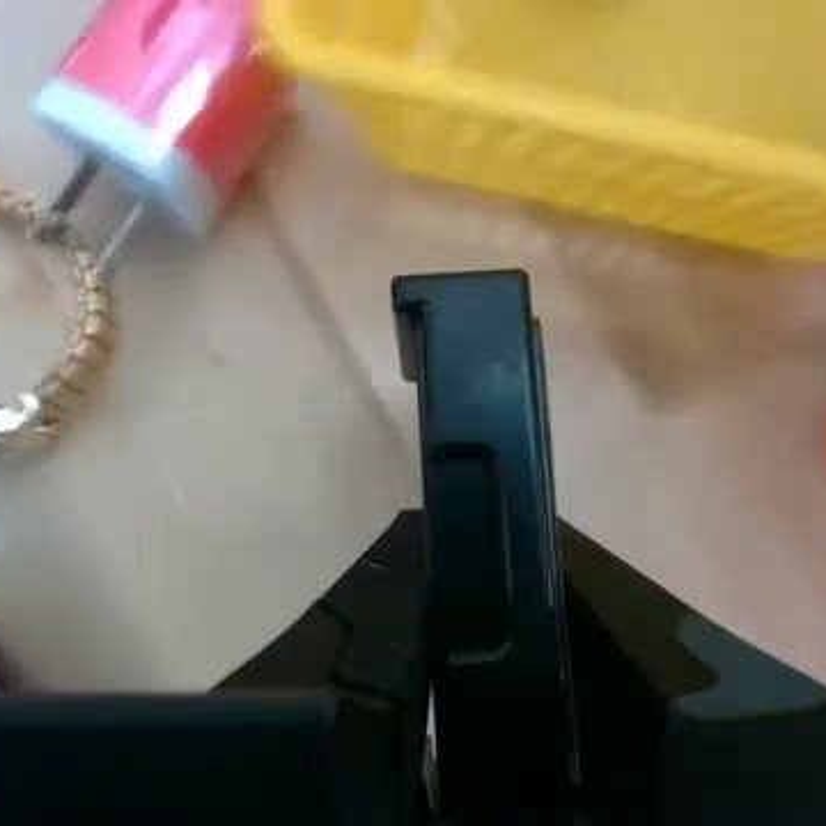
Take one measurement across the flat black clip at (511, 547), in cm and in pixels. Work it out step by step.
Physical size ~ 1.3 cm
Edges: (426, 556), (558, 543)
Size in the image = sqrt((558 - 426)**2 + (556 - 543)**2) = 133 px
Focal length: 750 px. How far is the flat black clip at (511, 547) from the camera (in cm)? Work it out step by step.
Distance = focal length * physical size / size in the image = 750 * 1.3 / 133 = 7.3 cm
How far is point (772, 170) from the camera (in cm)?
8.6
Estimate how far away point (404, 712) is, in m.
0.06
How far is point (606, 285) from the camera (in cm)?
14.3
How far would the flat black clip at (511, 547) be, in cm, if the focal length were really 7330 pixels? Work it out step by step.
Distance = focal length * physical size / size in the image = 7330 * 1.3 / 133 = 71.6 cm
